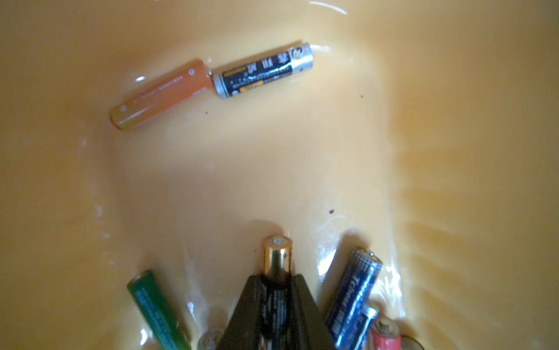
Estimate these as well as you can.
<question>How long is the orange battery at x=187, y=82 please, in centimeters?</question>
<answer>4.4 cm</answer>
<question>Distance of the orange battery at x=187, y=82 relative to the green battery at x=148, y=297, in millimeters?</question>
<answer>92 mm</answer>
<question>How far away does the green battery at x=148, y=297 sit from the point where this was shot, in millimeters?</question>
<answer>91 mm</answer>
